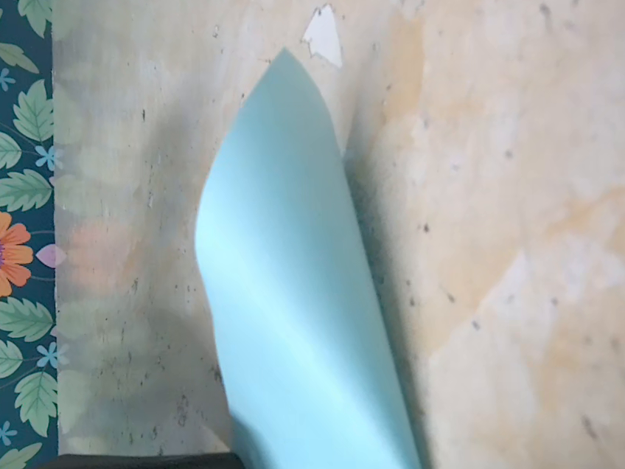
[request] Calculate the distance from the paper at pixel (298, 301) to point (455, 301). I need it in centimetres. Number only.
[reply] 3.1
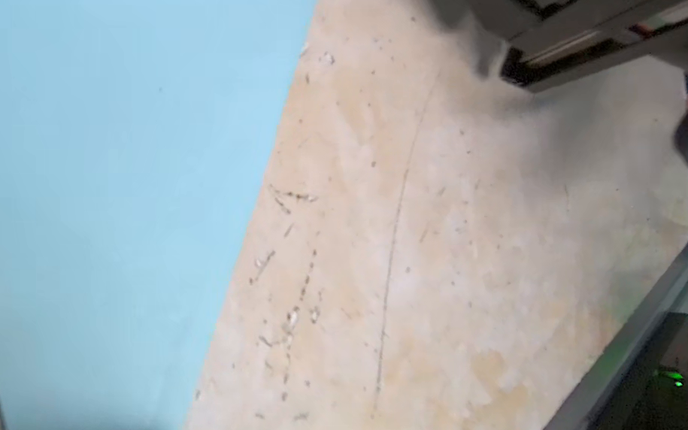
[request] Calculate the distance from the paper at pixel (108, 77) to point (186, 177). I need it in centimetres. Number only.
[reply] 2.5
